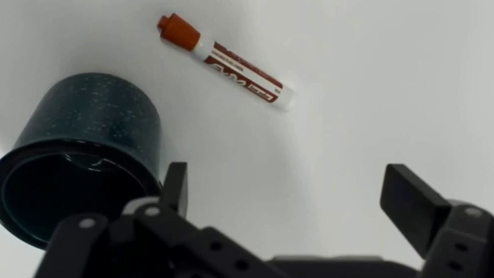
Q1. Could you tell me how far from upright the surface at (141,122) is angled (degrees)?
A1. 4 deg.

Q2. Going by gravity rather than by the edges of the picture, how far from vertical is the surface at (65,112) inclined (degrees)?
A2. 2 deg.

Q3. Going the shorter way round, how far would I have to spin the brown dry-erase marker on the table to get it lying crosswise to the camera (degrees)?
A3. 39 deg.

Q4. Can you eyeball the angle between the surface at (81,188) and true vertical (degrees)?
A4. 1 deg.

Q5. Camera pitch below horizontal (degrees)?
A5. 53 deg.

